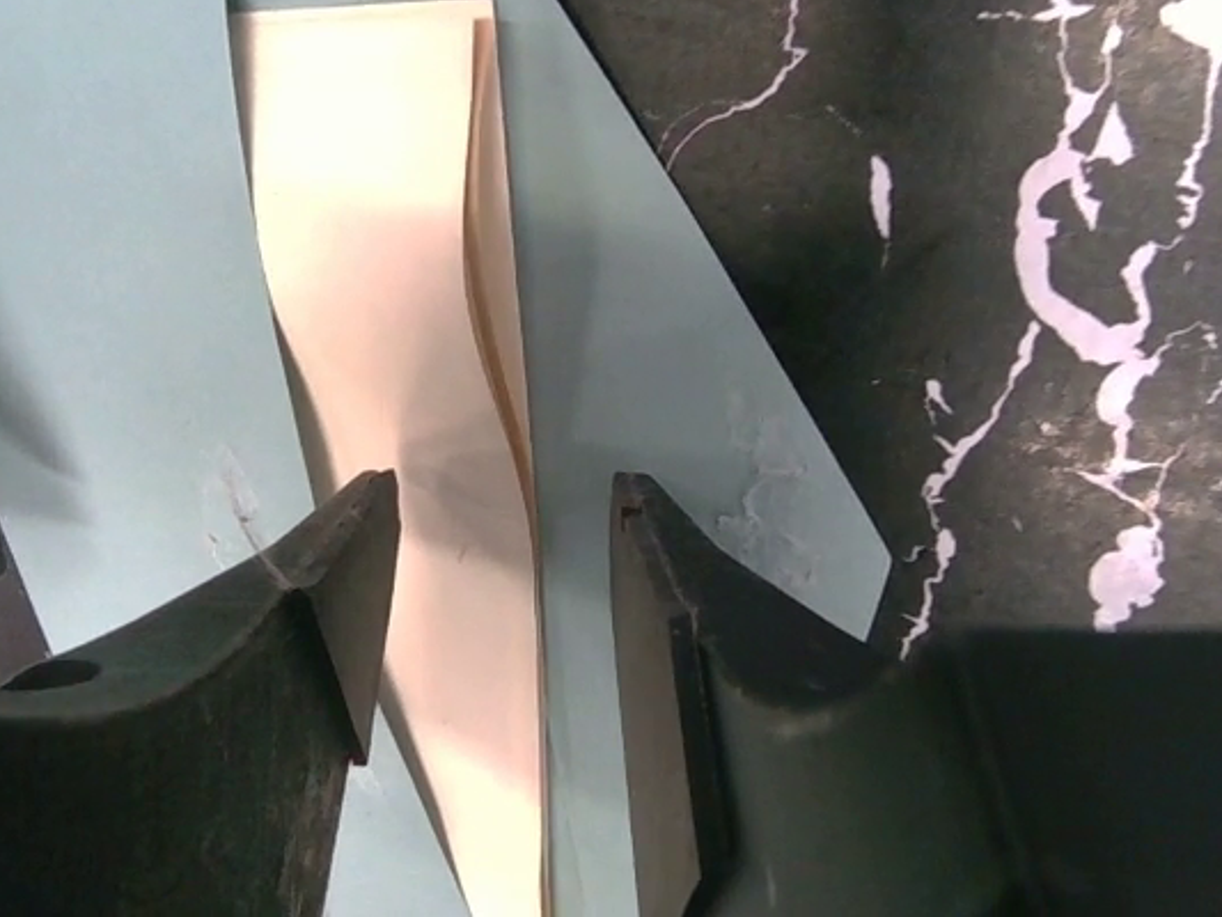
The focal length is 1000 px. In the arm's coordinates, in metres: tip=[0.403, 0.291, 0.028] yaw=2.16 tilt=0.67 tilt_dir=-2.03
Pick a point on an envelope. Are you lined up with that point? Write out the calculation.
Envelope: pixel (30, 81)
Where the gripper would land if lowered vertically: (515, 476)
Error right in the image: about -0.087 m
Error up in the image: about 0.059 m
Image right, in the arm's axes = (cos(yaw), sin(yaw)) = (cos(2.16), sin(2.16)) = (-0.556, 0.831)
Image up, in the arm's axes = (-sin(yaw), cos(yaw)) = (-0.831, -0.556)
Move = error right * image right + error up * image up = -0.087 * (-0.556, 0.831) + 0.059 * (-0.831, -0.556) = (-0.001, -0.105) m
Target = tip + move = (0.403, 0.291) + (-0.001, -0.105) = (0.402, 0.186) m
Distance to move = sqrt((-0.001)^2 + (-0.105)^2) = 0.105 m
Lined up (within 0.02 m)? 0.105 >= 0.02, so no
